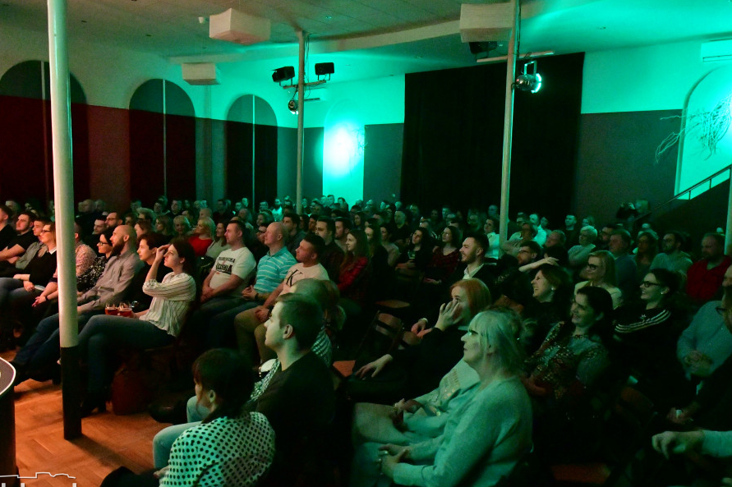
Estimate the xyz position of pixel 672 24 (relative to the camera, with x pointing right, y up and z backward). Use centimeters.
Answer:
(477, 341, -844)

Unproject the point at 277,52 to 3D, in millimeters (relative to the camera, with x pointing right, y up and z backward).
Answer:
(-1707, 3679, -10411)

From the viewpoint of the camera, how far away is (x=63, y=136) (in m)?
2.77

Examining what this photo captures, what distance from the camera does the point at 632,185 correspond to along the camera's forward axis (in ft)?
34.2

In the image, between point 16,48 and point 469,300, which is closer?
point 469,300

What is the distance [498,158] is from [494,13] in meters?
6.45

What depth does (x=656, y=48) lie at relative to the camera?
9.94 metres

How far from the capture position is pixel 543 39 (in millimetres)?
9564

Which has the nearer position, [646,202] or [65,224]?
[65,224]

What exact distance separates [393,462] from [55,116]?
7.70 feet

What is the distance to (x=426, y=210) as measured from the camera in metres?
13.4

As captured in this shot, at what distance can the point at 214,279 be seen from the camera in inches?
166

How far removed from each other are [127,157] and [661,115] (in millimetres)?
10660

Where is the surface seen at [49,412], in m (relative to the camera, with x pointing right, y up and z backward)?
(-1.94, -1.04, -3.31)

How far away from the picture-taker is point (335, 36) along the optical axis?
981cm

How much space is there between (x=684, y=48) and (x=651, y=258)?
6519 mm

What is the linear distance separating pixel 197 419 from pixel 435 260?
328cm

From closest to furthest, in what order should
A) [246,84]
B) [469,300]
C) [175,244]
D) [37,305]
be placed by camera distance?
[469,300]
[175,244]
[37,305]
[246,84]

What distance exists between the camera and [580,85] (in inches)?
430

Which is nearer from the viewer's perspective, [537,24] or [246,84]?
[537,24]

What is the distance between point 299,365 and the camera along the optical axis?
1979 millimetres

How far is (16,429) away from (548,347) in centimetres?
298

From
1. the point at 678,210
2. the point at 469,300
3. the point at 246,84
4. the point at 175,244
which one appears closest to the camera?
the point at 469,300
